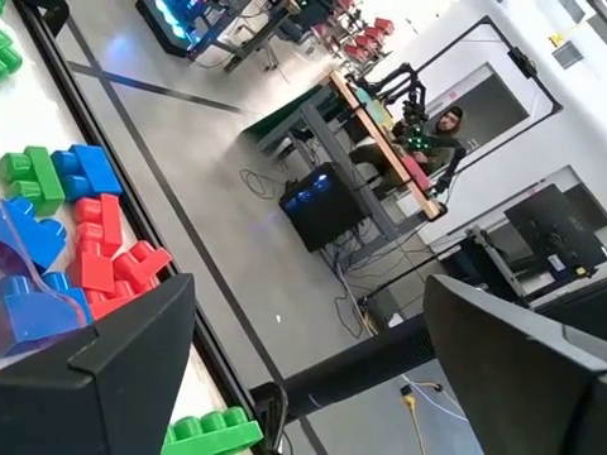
(1) Between the spot at [195, 355] and the spot at [377, 118], how far is it? Use m. Roughly is fine. Leave out the unit.
Solution: 2.9
(2) In terms of distance to the camera, which is greater: the spot at [252, 194] or the spot at [153, 154]?
Solution: spot at [252, 194]
(3) what's the real distance the spot at [371, 119] to the spot at [495, 250]
Use m. Roughly is fine. Leave out the unit.
Solution: 1.4
(4) In this picture, how far from the camera is the spot at [495, 250]? Use m. Roughly is fine. Leave out the unit.
Solution: 3.2
